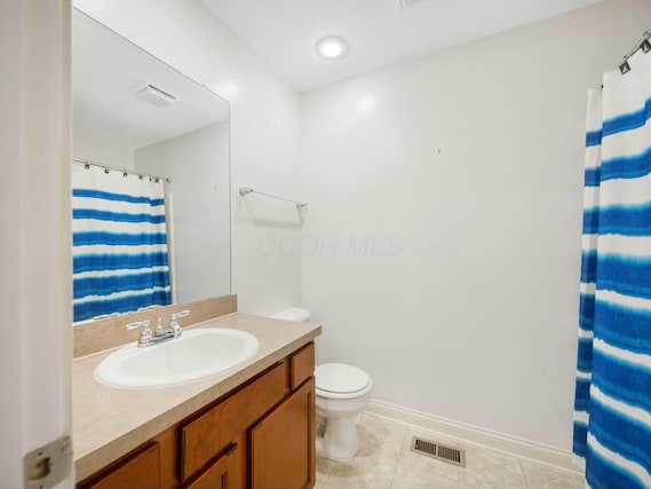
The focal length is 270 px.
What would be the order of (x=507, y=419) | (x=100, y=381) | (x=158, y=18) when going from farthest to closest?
(x=507, y=419) > (x=158, y=18) > (x=100, y=381)

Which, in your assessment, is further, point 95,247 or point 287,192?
point 287,192

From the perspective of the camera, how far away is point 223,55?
152 centimetres

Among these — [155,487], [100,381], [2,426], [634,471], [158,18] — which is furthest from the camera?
[158,18]

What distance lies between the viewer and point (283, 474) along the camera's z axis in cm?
105

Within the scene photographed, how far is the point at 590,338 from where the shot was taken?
1254mm

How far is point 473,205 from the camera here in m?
1.62

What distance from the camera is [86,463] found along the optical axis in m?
0.52

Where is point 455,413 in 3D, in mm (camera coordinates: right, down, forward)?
(820, 1061, 1680)

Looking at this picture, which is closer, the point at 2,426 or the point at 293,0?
the point at 2,426

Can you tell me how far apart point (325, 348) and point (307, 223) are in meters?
0.98

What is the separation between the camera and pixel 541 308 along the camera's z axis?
1.48 metres

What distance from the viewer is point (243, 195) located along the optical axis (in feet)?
5.38

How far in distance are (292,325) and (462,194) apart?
1.27 meters

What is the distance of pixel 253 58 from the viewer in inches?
67.7

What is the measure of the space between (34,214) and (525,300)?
1927 millimetres

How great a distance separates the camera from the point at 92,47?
3.34 ft

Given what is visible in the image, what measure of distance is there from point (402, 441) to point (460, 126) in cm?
198

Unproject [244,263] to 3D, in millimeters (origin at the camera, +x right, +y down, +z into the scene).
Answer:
(-495, 120, 1667)

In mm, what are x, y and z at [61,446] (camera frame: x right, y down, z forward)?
(-324, 248, 338)

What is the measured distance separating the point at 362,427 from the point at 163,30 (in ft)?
8.09

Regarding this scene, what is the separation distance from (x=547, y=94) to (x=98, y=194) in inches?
87.4
